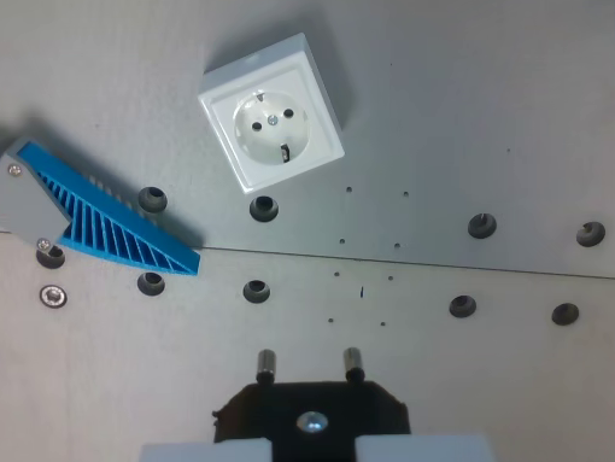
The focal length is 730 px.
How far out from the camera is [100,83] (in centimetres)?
41.7

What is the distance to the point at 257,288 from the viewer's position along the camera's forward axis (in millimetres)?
475

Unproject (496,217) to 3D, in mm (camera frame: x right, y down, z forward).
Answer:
(117, -8, 458)

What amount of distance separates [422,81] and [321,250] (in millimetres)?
120

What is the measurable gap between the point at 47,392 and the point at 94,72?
0.23m

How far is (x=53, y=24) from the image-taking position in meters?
0.40

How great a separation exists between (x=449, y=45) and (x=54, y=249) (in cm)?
26.7

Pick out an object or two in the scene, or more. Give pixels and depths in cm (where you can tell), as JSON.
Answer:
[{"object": "blue ribbed wedge", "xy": [113, 218], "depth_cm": 41.7}, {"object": "grey metal plate", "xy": [487, 107], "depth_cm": 42.8}, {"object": "black plug", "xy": [269, 411]}, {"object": "grey block", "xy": [19, 200], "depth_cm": 40.5}]

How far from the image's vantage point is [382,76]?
418 millimetres

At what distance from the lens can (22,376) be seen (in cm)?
49.9

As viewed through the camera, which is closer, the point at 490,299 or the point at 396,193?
the point at 396,193

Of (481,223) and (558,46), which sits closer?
(558,46)

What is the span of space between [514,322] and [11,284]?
0.33 m

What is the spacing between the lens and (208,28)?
40.5 cm

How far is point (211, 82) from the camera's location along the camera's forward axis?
38.5 centimetres

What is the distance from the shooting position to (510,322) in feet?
1.61

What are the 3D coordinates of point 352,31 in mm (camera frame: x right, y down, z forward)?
(25, -108, 407)

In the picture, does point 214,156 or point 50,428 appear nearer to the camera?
point 214,156
